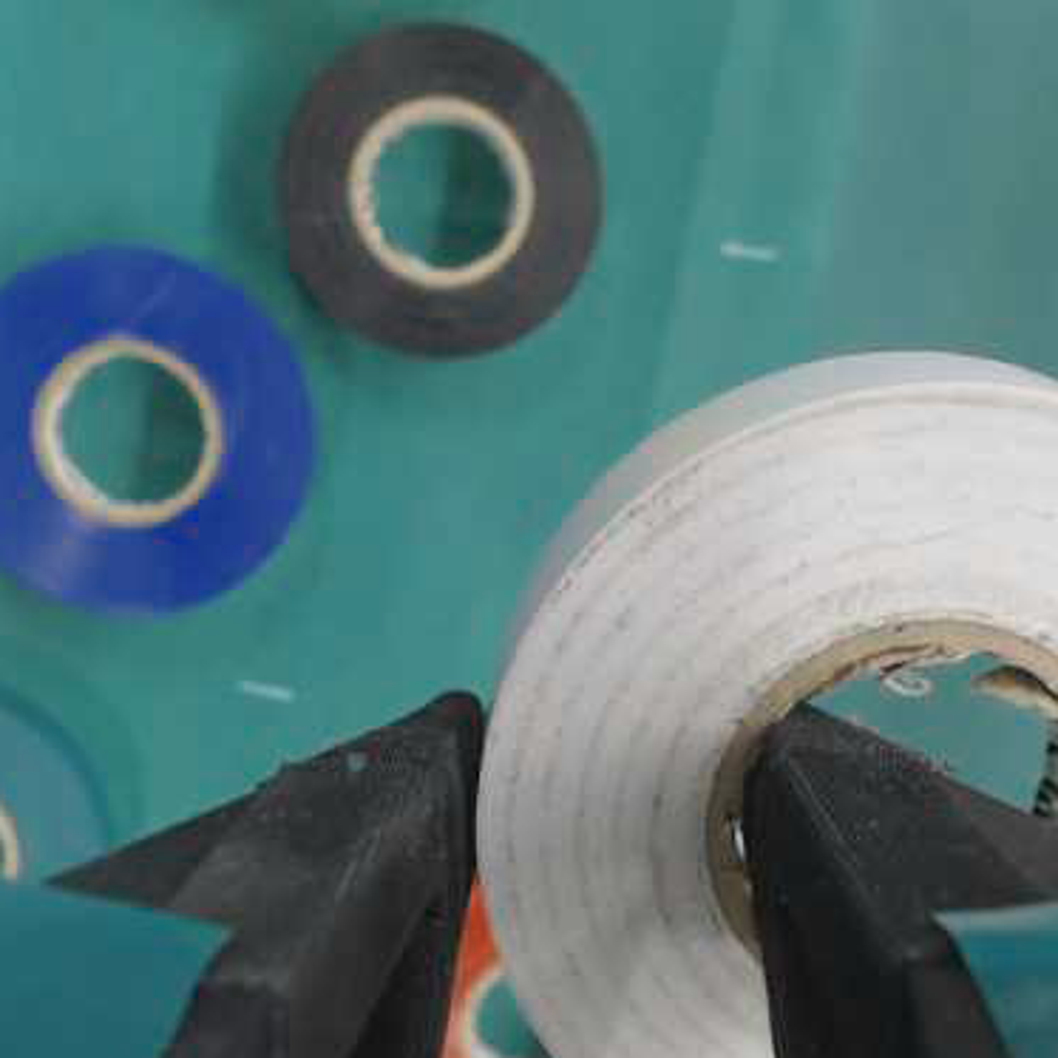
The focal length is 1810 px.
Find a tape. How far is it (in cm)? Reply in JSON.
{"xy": [86, 310], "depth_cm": 37.5}
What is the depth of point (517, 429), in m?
0.408
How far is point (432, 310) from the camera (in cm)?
38.3
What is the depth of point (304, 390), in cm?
38.3
